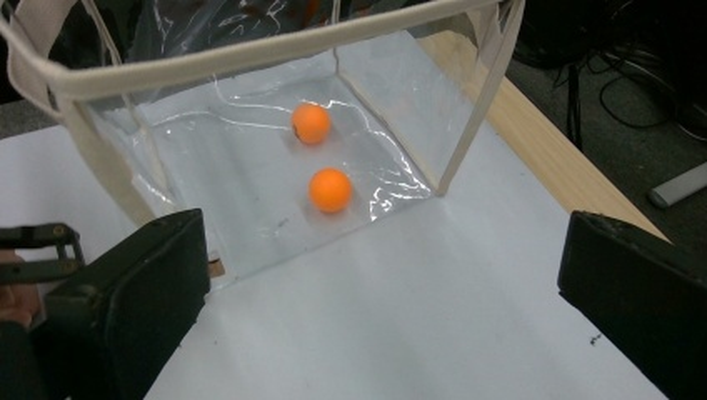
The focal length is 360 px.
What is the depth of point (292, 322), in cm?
29.6
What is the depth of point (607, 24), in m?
1.434
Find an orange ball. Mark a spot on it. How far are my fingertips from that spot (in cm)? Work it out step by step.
Where the fingertips would meet: pixel (381, 220), depth ≈ 11.2 cm
Orange ball: pixel (330, 184), depth ≈ 32.5 cm
Ahead = object depth - fingertip depth = 32.5 - 11.2 = 21.3 cm
Right of the fingertips ≈ -2.8 cm
Down from the fingertips ≈ -2.0 cm
Straight-line distance = √(ahead² + right² + down²) = √(21.3² + (-2.8)² + (-2.0)²) = 21.6 cm
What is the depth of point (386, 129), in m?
0.407
